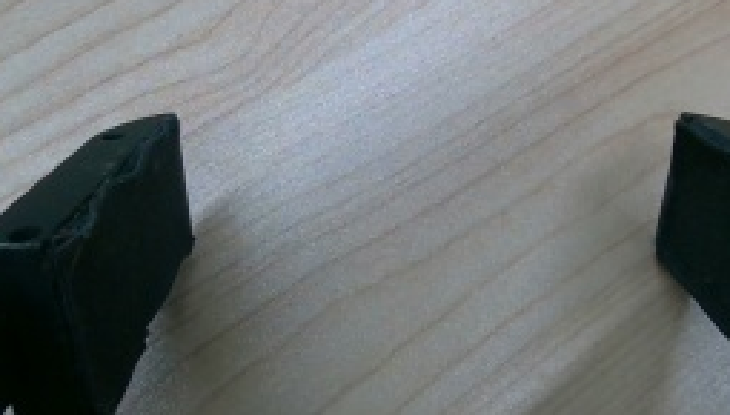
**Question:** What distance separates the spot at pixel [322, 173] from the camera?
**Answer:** The depth is 10.7 cm.

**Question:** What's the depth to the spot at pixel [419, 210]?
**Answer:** 10.4 cm or so.

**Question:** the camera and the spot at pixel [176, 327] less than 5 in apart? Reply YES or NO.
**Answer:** YES

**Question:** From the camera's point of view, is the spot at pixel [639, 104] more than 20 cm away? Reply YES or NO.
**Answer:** NO

